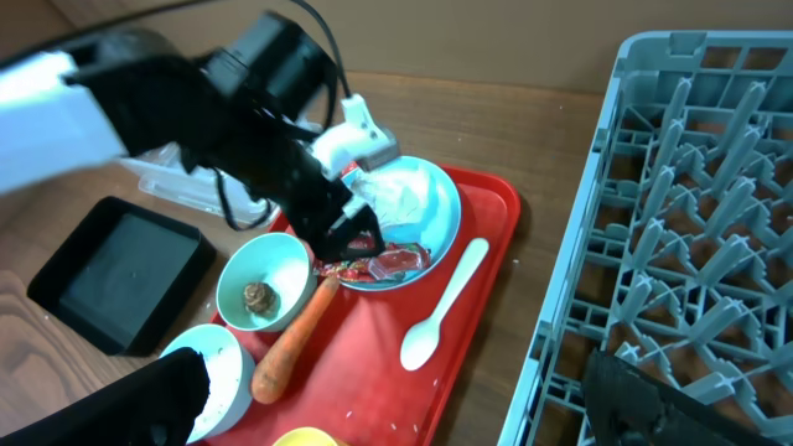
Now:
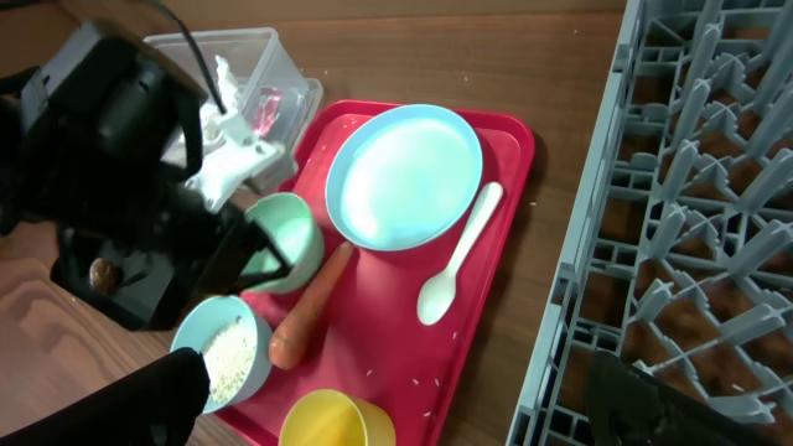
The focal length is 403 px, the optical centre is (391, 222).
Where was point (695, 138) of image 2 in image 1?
[662, 215]
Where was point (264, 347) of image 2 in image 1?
[247, 379]
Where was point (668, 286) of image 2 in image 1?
[635, 349]
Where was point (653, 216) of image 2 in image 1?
[624, 282]
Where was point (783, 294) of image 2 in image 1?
[736, 364]
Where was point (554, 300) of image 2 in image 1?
[532, 355]
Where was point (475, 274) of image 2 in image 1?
[458, 324]
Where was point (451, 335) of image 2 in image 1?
[432, 382]
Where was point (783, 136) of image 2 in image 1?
[736, 221]
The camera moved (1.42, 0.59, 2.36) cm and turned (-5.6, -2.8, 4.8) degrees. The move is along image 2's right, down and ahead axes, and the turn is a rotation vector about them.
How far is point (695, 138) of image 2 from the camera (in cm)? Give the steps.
In image 1: (662, 215)
Lens distortion: small
With the camera's turn undone = (662, 215) rotated by (5.6, 2.8, -4.8) degrees = (691, 150)
Parallax in y = 150 - 138 = 12 px
Pixels from centre = 150 - 222 = -72 px
Depth = (focal length * move down - pixels from centre * move ahead) / parallax = (403 * 0.59 - (-72) * 2.36) / 12 = (237.77 - (-169.92)) / 12 = 407.69 / 12 = 34.0 cm
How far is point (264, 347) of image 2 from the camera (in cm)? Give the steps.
In image 1: (247, 379)
Lens distortion: small
With the camera's turn undone = (247, 379) rotated by (5.6, 2.8, -4.8) degrees = (284, 343)
Parallax in x = 284 - 264 = 20 px
Pixels from centre = 284 - 391 = -107 px
Depth = (focal length * move right - pixels from centre * move ahead) / parallax = (403 * 1.42 - (-107) * 2.36) / 20 = (572.26 - (-252.52)) / 20 = 824.78 / 20 = 41.2 cm
